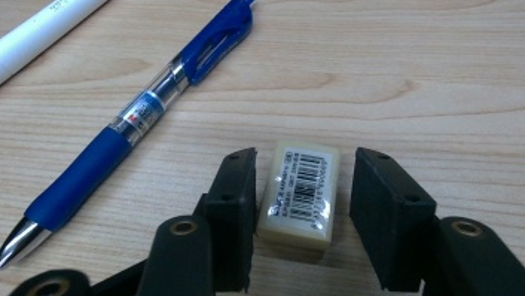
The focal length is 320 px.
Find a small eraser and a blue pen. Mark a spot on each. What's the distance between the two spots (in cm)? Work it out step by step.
Small eraser: pixel (298, 192), depth ~ 10.0 cm
Blue pen: pixel (137, 118), depth ~ 12.0 cm
Gap across the image ~ 6.3 cm
Depth gap = 12.0 - 10.0 = 2.0 cm
Distance = sqrt(gap across the image**2 + depth gap**2) = sqrt(6.3**2 + 2.0**2) = 6.6 cm
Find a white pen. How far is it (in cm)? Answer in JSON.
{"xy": [34, 39], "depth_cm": 14.5}
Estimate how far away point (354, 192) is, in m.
0.098
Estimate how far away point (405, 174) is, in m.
0.079
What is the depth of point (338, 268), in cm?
10.1
